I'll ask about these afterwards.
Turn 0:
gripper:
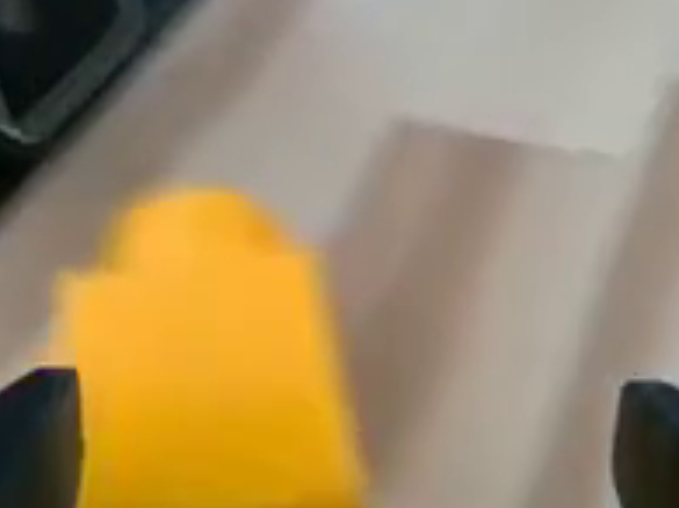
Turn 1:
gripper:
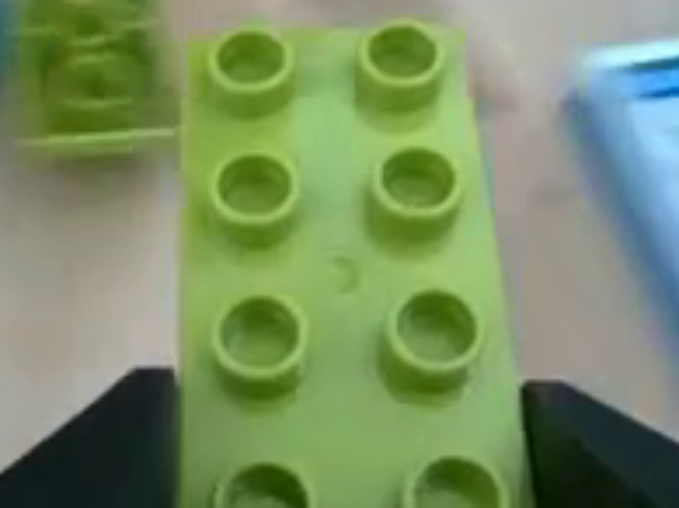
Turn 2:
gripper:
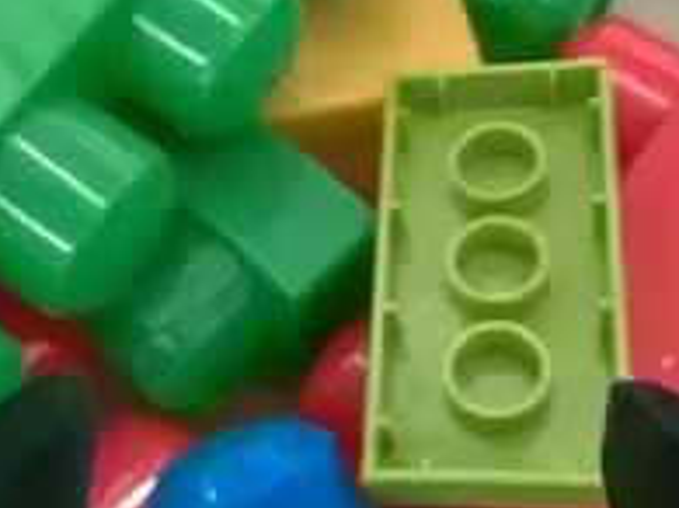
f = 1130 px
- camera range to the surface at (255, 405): 6.9 in.
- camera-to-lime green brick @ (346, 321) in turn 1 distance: 4.4 in.
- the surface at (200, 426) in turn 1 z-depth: 4.1 in.
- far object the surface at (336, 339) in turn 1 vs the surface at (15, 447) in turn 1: The surface at (15, 447) in turn 1.
